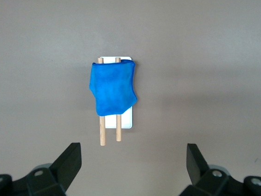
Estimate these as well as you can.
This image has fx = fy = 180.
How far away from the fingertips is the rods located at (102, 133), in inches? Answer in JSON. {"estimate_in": 13.9}
